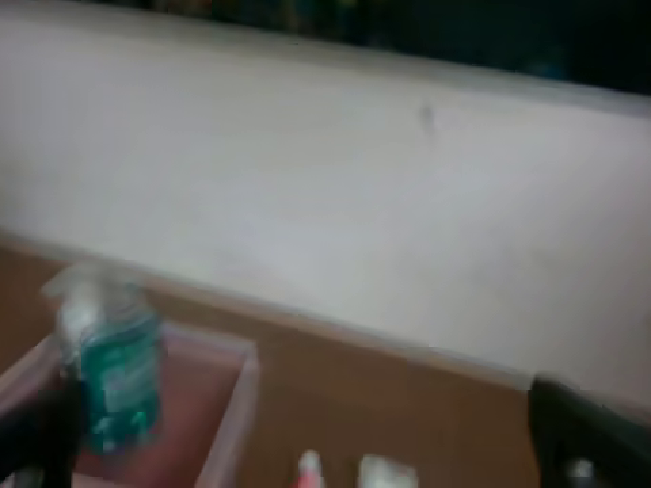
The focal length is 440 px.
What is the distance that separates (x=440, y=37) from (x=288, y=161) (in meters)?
0.246

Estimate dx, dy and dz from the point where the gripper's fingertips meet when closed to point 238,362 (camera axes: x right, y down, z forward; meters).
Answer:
(-0.083, 0.086, 0.348)

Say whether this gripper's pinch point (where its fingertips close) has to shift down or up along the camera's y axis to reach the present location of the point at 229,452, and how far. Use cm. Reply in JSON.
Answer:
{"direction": "down", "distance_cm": 16.3}

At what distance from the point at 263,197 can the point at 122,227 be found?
0.259m

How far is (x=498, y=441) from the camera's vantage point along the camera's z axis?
0.541m

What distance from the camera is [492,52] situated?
52.6cm

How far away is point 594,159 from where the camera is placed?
549 mm

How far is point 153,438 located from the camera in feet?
1.437

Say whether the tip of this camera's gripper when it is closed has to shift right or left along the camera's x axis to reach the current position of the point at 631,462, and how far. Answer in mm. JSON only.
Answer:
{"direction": "right", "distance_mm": 52}

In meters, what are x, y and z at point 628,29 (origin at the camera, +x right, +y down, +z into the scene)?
(0.324, -0.231, 0.492)

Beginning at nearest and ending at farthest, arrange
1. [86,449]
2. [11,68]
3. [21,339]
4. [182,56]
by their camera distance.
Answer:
[86,449] < [21,339] < [182,56] < [11,68]

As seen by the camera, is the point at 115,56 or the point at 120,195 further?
the point at 120,195

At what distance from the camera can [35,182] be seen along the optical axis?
2.335ft

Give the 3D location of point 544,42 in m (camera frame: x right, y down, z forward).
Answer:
(0.247, -0.228, 0.513)

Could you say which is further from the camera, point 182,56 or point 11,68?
point 11,68

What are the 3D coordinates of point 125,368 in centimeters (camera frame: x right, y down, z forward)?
(-18.0, 11.2, 38.3)

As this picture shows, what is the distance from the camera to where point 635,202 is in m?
0.559

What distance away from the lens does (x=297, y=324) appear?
683mm

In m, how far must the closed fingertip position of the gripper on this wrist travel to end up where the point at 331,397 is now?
0.483

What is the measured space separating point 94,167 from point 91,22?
21.3 cm

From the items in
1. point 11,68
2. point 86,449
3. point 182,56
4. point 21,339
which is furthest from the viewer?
point 11,68

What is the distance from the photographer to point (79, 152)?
67.6 centimetres

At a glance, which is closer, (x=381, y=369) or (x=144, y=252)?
(x=381, y=369)

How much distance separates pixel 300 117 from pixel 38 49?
417mm

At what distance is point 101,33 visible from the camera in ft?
1.976

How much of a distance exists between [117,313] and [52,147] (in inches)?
18.02

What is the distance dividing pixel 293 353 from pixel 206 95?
0.382 m
